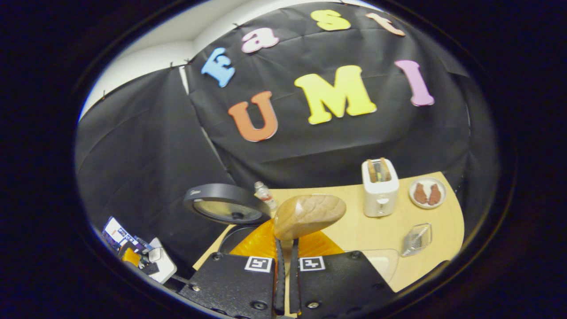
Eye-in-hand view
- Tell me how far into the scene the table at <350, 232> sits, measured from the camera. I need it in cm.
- Maybe 43.2 centimetres.
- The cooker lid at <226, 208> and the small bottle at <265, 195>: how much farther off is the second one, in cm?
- Roughly 27.6 centimetres.
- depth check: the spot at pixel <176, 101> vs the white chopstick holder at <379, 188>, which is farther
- The spot at pixel <176, 101> is farther.
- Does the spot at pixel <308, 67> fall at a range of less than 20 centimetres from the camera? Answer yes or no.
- no
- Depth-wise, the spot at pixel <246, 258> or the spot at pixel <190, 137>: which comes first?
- The nearer one is the spot at pixel <246, 258>.
